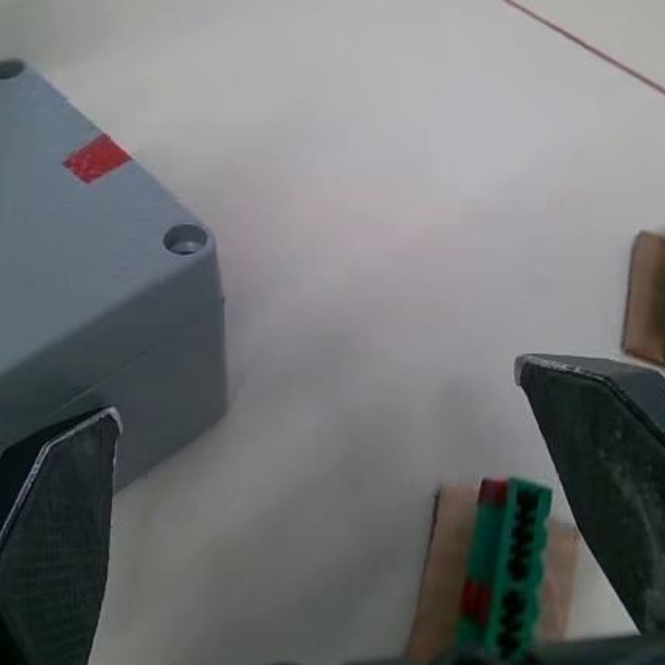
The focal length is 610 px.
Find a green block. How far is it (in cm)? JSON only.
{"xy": [500, 615], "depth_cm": 10.7}
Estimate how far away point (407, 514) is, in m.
0.13
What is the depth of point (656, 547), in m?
0.07
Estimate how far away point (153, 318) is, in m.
0.10
